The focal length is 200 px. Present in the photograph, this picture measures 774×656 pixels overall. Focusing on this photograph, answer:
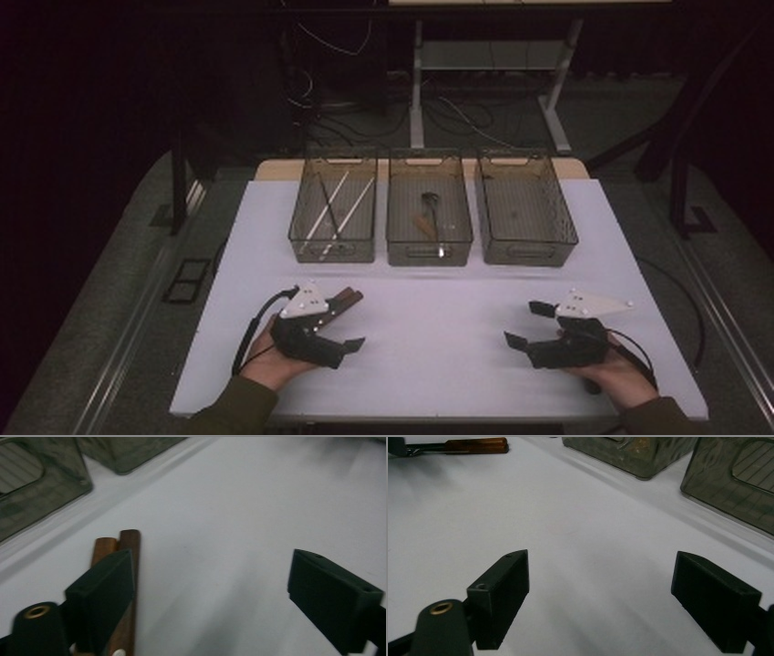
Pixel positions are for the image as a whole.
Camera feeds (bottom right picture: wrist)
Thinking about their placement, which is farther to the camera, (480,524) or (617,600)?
(480,524)

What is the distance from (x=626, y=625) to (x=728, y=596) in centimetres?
6.6

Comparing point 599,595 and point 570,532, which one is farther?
point 570,532

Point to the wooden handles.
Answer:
(477,445)

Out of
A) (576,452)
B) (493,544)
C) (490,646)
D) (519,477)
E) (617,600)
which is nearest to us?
(490,646)

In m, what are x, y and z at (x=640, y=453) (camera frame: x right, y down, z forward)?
(0.060, -0.093, 0.199)

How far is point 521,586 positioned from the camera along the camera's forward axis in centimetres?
8.6

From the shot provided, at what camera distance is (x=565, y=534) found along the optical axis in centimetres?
17.4

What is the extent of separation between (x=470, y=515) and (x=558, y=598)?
5.39 inches

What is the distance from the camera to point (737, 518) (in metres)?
0.167

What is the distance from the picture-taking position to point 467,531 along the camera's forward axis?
7.36 inches

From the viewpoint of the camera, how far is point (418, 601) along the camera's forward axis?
0.469 feet

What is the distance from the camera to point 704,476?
169 mm

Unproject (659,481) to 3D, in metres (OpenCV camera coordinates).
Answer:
(0.085, -0.070, 0.212)

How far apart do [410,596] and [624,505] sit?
19.1cm

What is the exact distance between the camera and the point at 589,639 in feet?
0.385

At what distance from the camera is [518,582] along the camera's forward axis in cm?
8.3
